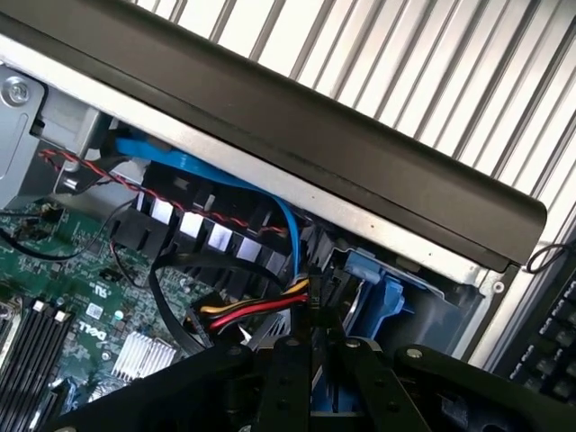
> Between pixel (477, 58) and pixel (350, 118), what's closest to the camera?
pixel (350, 118)
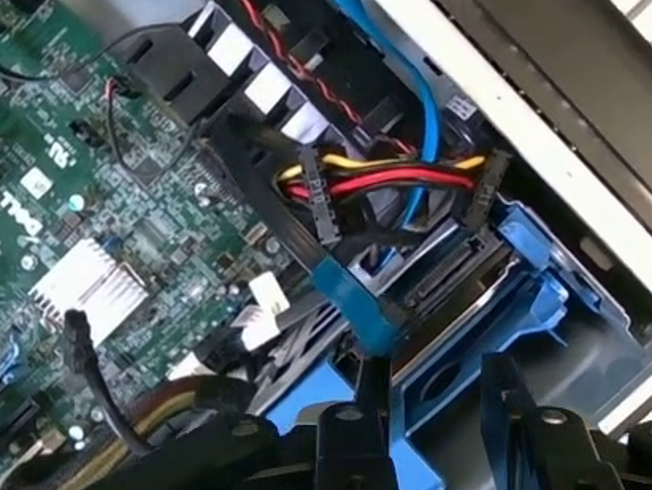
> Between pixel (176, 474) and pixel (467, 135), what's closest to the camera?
pixel (176, 474)
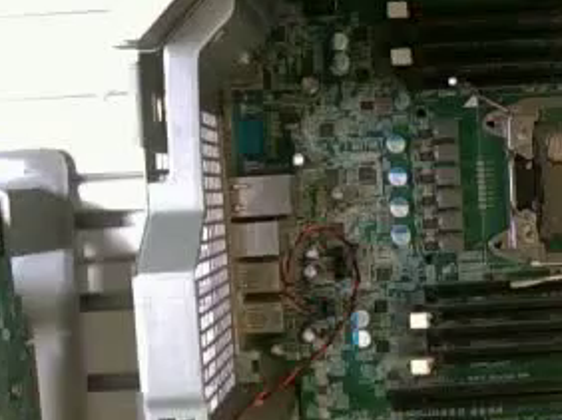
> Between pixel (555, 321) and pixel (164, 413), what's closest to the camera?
pixel (164, 413)
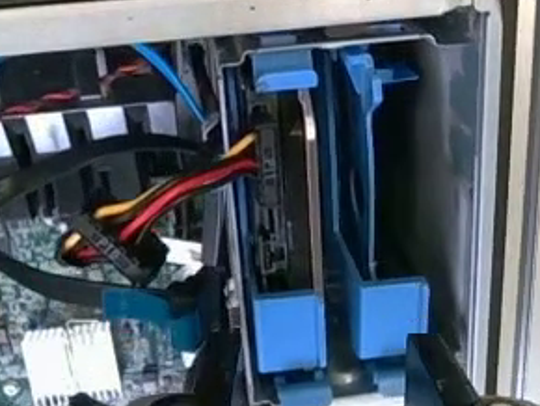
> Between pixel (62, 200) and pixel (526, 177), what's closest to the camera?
pixel (62, 200)
